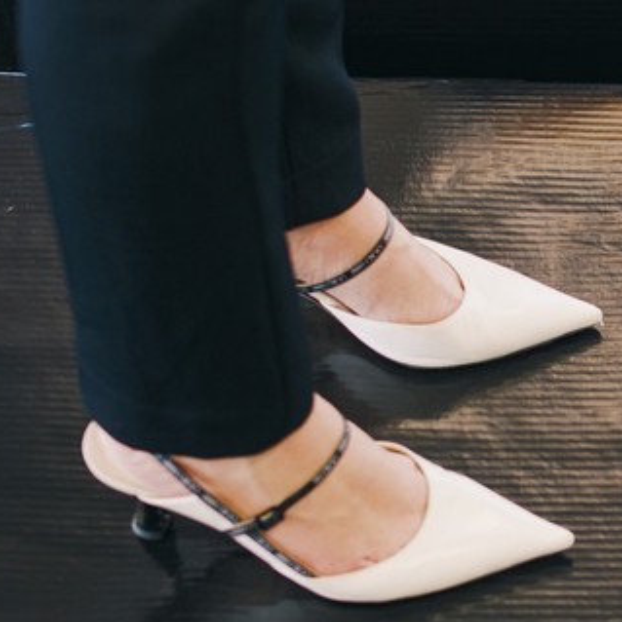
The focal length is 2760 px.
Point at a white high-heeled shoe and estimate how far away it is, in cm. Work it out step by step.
Location: (408, 572)
Edges: (92, 474), (564, 548)
Span in pixels = sqrt((564 - 92)^2 + (548 - 474)^2) = 478 px
Actual span ≈ 25.5 cm
Depth = focal length * actual span / span in pixels = 2760 * 25.5 / 478 = 147.2 cm
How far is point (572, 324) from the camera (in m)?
1.596
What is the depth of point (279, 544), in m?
1.451
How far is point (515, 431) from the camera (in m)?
1.562
